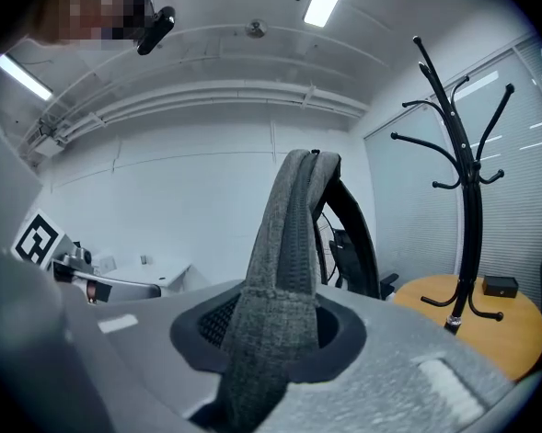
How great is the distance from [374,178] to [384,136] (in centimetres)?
56.8

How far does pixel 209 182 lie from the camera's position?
1532 mm

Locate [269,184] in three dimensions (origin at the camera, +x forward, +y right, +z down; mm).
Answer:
(1653, -22, -389)

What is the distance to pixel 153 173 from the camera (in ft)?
4.601

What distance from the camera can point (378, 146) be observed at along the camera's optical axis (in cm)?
141.8

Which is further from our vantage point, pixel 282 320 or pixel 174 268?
pixel 174 268

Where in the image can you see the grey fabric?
(293, 247)

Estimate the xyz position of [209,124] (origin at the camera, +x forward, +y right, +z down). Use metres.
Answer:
(1.522, -0.802, -1.187)

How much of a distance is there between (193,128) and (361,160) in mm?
2351

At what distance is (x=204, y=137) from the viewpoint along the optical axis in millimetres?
1516

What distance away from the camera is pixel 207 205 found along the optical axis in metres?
1.529

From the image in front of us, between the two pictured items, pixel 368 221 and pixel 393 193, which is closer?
pixel 393 193

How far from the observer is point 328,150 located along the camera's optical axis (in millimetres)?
1796

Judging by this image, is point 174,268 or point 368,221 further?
point 368,221

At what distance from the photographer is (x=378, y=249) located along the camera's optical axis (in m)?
1.598

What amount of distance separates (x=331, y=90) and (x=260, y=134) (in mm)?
1306

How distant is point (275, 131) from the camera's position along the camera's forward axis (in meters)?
1.683

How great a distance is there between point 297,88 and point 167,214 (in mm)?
2066
